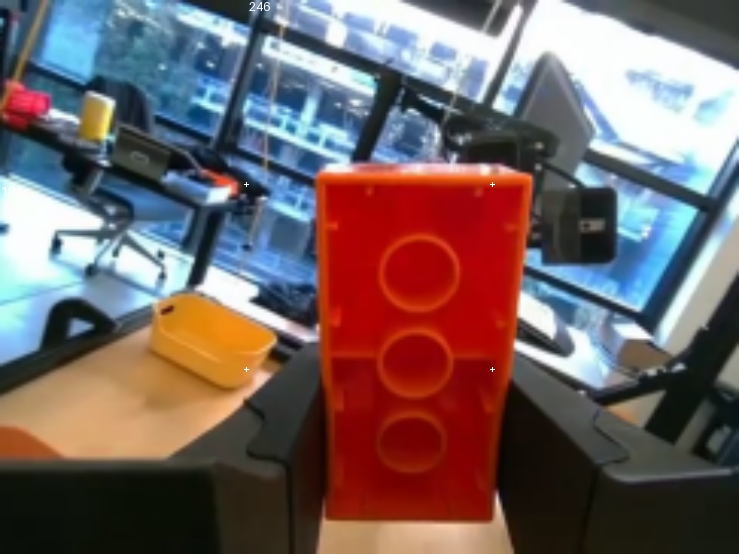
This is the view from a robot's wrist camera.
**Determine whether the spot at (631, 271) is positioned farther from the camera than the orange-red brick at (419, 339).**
Yes.

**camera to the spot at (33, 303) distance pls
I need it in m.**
Approximately 2.31 m.

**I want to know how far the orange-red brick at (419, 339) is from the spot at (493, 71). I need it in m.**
Approximately 3.49 m.

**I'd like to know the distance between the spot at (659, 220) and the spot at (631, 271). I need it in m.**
Approximately 0.37 m.

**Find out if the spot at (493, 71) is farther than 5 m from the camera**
No.

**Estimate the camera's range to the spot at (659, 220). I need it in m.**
Approximately 3.28 m.

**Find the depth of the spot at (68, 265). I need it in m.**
Approximately 2.83 m.

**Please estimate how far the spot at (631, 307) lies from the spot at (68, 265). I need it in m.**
Approximately 3.59 m.

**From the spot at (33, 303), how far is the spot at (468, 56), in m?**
Approximately 2.87 m.

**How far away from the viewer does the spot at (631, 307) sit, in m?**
Approximately 3.40 m.

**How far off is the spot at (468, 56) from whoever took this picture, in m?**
Approximately 3.23 m.

